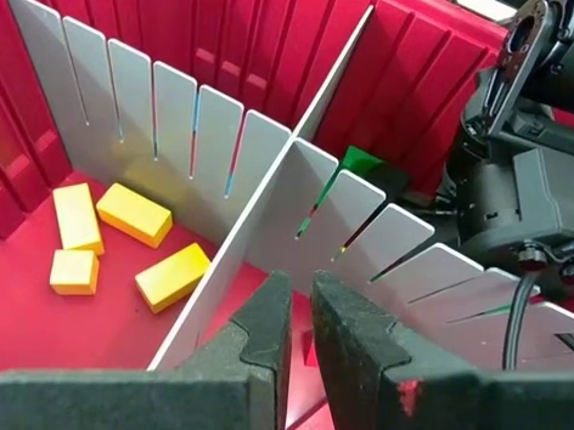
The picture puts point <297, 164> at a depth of 237 mm.
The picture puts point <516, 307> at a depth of 215 mm.
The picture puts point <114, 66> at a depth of 254 mm.
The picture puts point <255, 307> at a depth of 80 mm.
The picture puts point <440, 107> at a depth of 331 mm.
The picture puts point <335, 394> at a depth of 82 mm.
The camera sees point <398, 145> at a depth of 376 mm.
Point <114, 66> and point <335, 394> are 252 mm apart.
